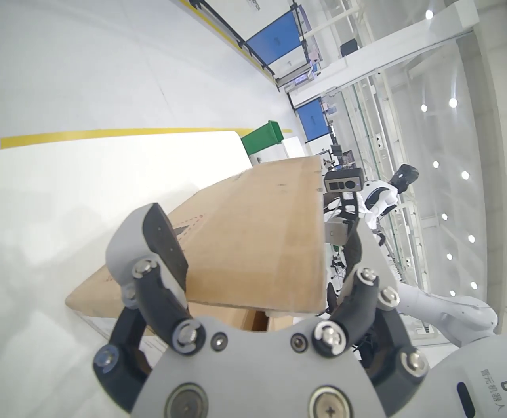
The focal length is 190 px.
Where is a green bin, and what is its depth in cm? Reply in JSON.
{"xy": [263, 136], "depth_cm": 198.1}
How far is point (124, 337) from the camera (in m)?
0.069
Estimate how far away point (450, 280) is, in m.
5.039
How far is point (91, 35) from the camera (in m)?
0.933
